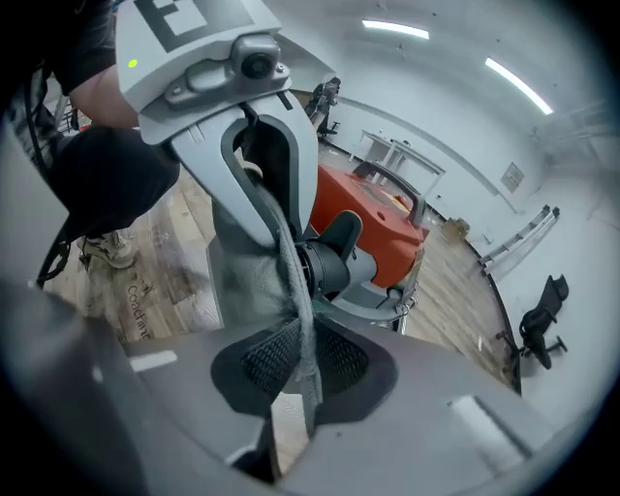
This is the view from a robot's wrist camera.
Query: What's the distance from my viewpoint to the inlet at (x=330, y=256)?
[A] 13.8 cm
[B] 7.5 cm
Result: [A] 13.8 cm
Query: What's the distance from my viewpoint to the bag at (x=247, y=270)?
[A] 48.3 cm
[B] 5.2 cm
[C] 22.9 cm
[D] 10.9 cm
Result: [D] 10.9 cm
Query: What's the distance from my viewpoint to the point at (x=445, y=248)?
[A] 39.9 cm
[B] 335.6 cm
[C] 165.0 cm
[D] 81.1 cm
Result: [C] 165.0 cm
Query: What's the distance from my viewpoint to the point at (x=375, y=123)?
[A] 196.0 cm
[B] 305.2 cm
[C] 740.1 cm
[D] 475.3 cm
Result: [B] 305.2 cm
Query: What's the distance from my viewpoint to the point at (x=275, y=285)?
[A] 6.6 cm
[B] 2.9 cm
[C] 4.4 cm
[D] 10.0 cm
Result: [D] 10.0 cm
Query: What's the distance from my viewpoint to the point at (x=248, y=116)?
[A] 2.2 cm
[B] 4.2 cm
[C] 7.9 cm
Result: [C] 7.9 cm
